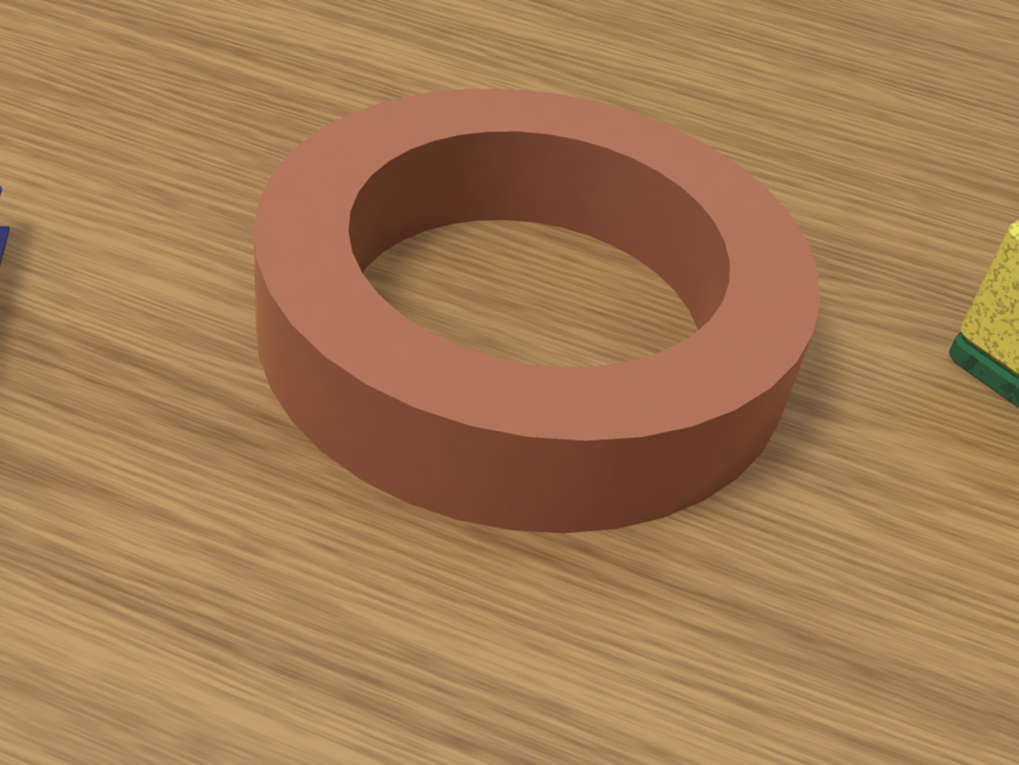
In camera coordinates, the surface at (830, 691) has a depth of 8 inches.
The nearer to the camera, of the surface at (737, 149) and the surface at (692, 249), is the surface at (692, 249).
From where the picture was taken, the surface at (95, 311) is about 10 inches away.
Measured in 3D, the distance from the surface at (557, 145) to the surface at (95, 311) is 4 inches.
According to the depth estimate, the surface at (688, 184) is 11 inches from the camera.
